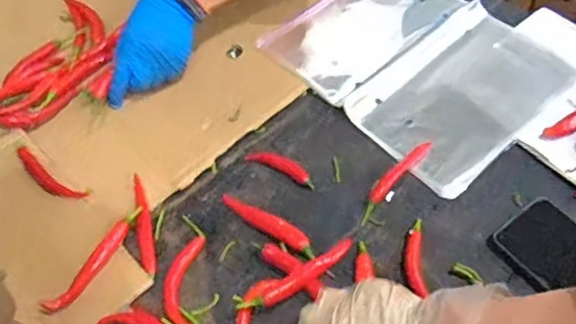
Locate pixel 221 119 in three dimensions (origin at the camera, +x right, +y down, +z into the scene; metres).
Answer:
(-0.079, -0.050, 0.694)

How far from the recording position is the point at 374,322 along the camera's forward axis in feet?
1.50

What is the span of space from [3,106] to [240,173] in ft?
0.93

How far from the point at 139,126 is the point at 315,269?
0.955 feet

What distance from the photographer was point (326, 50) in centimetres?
75.3

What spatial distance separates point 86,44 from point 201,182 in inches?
10.08

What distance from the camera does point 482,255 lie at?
563mm

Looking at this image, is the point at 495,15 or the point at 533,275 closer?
the point at 533,275

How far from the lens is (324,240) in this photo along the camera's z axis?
605 millimetres

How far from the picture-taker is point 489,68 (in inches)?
27.21

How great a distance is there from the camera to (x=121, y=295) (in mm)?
582

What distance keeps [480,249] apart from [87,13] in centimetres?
58.5

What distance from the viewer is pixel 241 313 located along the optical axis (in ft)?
1.81

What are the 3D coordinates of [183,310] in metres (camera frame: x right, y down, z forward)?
(-0.103, 0.146, 0.573)

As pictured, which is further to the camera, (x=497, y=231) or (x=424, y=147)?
(x=424, y=147)

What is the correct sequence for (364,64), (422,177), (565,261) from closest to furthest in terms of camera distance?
(565,261) < (422,177) < (364,64)

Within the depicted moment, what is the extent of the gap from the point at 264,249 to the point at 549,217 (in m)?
0.29

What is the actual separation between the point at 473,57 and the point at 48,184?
51.4 centimetres

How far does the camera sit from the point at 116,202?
2.112ft

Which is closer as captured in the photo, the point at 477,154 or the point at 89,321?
the point at 89,321

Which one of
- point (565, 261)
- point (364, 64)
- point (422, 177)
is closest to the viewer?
point (565, 261)

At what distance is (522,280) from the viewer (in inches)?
21.44

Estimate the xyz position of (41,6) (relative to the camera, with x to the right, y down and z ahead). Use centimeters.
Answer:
(-34.0, -21.4, 82.8)
